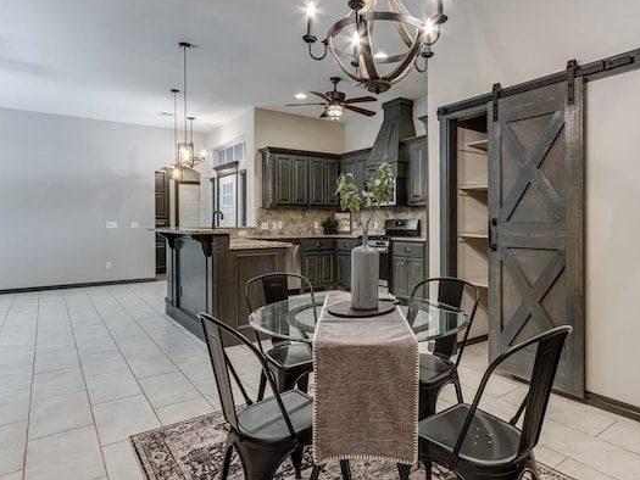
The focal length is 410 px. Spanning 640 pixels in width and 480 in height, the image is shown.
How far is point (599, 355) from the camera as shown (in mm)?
2657

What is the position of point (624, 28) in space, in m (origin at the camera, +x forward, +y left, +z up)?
(2.44, -1.86, 1.29)

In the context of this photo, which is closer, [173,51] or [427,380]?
[427,380]

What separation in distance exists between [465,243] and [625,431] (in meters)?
1.84

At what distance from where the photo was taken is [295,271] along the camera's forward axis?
6.31 m

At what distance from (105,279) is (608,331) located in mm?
7727

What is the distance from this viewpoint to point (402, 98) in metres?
6.04

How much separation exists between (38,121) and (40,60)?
270 cm

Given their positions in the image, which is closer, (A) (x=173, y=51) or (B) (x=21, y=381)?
(B) (x=21, y=381)

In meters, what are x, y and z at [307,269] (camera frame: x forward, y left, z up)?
(6.64, 0.20, -0.48)

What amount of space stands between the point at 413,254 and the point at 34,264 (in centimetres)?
636

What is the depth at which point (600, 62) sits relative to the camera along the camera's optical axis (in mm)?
2524

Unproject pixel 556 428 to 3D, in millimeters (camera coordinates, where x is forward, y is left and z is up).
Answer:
(2402, -1378, -1094)

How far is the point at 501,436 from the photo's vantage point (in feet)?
4.92

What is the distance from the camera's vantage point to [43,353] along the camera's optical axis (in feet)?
12.5

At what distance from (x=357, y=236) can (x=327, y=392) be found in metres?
5.22

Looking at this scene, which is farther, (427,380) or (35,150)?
(35,150)

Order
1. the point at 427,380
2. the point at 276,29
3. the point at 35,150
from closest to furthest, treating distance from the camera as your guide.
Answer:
the point at 427,380, the point at 276,29, the point at 35,150

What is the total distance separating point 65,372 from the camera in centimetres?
337

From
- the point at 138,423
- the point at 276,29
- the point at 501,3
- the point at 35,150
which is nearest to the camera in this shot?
the point at 138,423

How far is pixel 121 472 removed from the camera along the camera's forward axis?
2010 mm

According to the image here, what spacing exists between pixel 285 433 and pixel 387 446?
0.38 meters

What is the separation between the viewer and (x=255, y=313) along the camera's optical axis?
2.15 m
